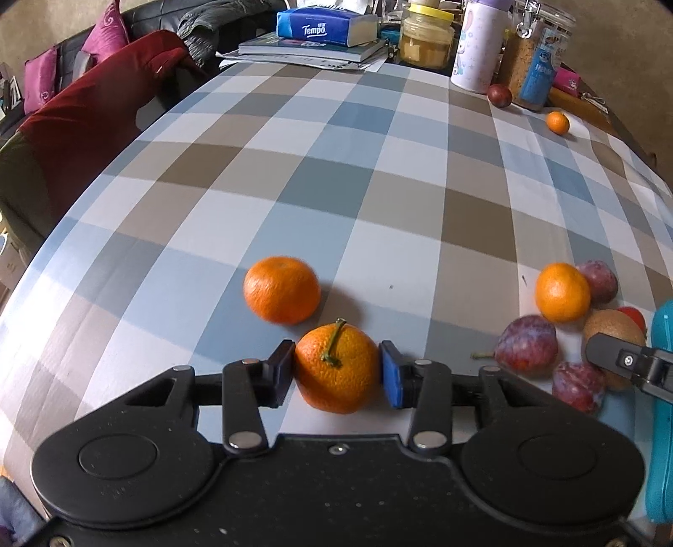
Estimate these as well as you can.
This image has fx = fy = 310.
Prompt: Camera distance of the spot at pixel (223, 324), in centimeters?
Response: The spot at pixel (223, 324) sits about 17.9 cm away.

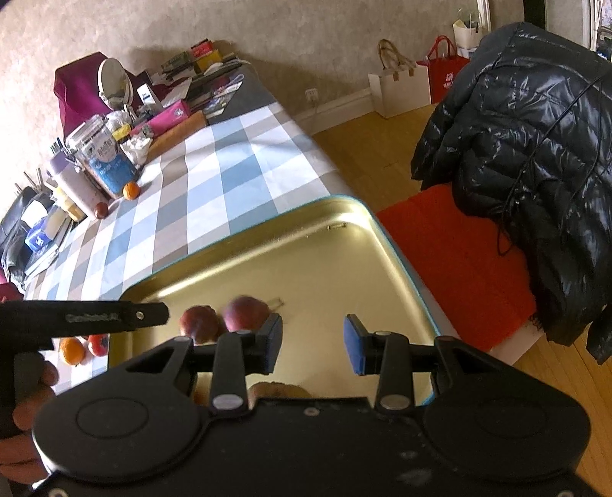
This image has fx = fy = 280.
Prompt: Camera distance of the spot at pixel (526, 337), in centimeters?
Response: The spot at pixel (526, 337) sits about 40.3 cm away.

